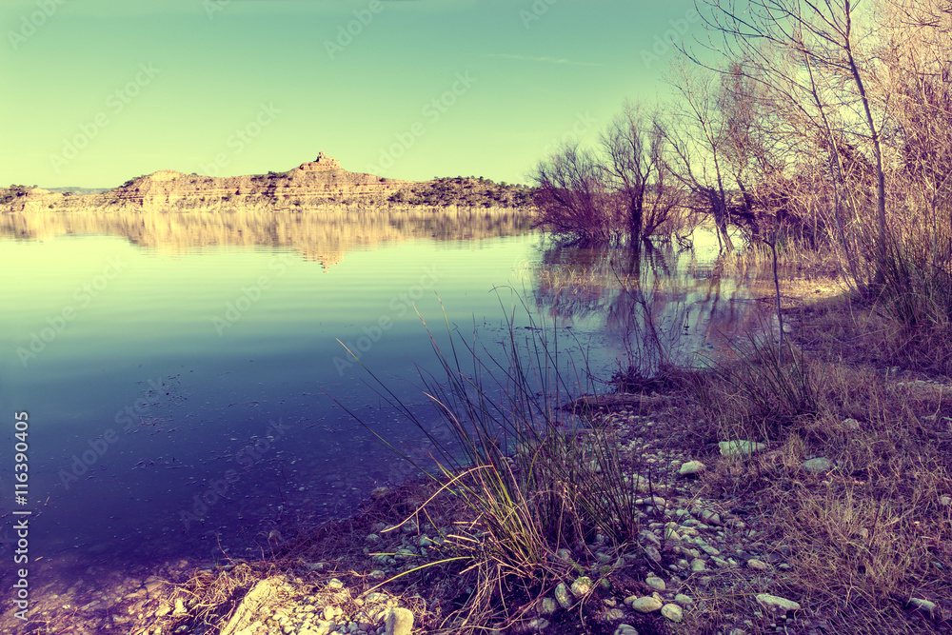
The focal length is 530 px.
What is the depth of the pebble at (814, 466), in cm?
322.1
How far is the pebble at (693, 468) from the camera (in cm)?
356.1
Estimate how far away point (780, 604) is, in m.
2.184
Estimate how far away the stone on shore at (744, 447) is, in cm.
360.0
